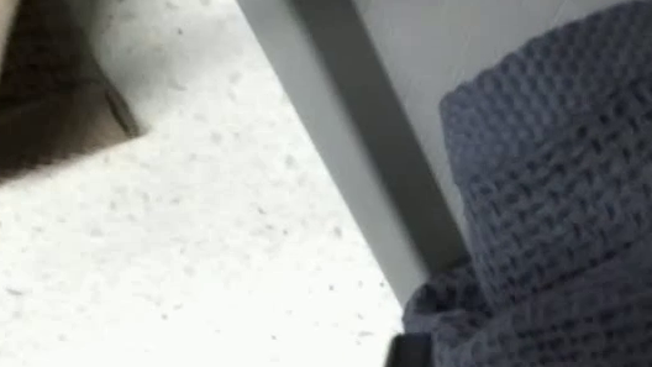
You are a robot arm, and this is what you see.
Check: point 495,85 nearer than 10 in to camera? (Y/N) Y
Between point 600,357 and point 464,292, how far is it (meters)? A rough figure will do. Approx. 0.05 m
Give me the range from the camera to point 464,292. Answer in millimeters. Approx. 211 mm
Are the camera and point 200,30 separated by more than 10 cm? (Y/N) Y
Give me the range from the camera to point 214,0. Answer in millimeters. Approx. 226 mm
